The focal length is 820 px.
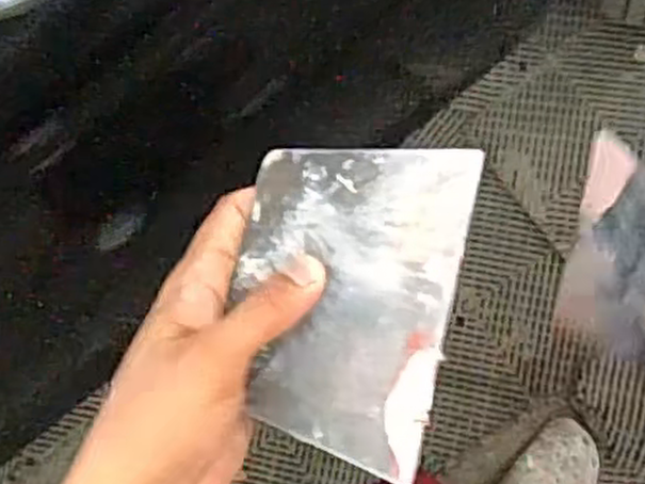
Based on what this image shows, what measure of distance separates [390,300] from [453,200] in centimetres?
5.3

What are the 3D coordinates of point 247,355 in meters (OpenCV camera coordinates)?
(-0.030, 0.047, 0.343)

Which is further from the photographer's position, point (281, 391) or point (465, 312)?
point (465, 312)

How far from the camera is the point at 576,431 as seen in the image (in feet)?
4.462

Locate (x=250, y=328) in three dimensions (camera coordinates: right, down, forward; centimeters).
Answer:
(-2.9, 3.6, 34.3)

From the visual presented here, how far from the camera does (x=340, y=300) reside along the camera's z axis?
0.365 m

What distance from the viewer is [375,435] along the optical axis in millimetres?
345

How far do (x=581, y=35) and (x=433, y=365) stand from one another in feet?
3.837

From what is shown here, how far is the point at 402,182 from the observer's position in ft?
1.224

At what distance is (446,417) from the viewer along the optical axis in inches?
56.95

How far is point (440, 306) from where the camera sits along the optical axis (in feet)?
1.157

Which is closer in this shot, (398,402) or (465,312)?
(398,402)

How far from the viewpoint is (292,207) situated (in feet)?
1.252

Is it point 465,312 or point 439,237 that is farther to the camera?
point 465,312

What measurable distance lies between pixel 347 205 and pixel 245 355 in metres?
0.083

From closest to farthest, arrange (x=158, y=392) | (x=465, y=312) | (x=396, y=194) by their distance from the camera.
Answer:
1. (x=158, y=392)
2. (x=396, y=194)
3. (x=465, y=312)

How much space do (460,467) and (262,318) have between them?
117.7 centimetres

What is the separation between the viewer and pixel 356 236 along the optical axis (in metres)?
0.373

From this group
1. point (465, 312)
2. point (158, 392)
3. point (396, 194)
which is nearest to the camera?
point (158, 392)

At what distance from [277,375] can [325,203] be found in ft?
0.265

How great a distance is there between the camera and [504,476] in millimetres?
1401

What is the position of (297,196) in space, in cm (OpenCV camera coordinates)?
(-1.1, -2.1, 38.2)
